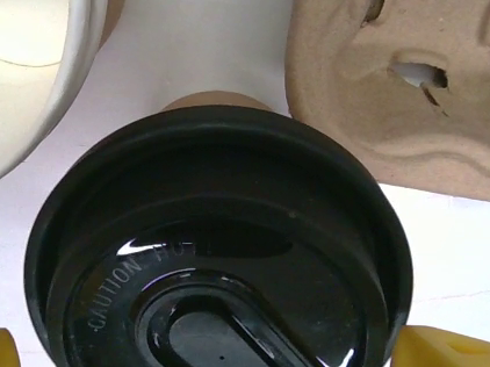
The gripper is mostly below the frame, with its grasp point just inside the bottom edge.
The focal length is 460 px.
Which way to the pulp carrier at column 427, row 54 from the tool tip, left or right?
right
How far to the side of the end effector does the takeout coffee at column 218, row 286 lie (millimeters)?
right: 3
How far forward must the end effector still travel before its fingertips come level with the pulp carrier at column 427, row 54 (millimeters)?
93
